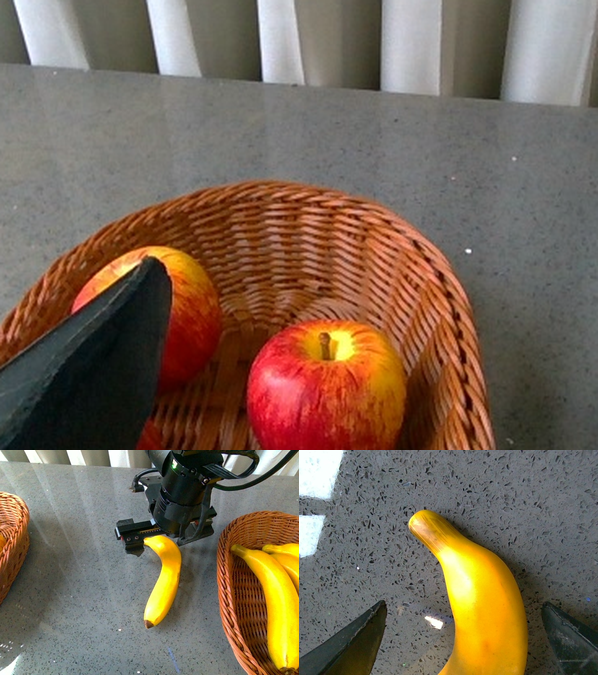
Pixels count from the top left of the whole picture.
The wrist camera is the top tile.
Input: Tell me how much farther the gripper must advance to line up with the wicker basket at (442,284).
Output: 17.8 centimeters.
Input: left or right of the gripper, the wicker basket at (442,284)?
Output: I'd say right.
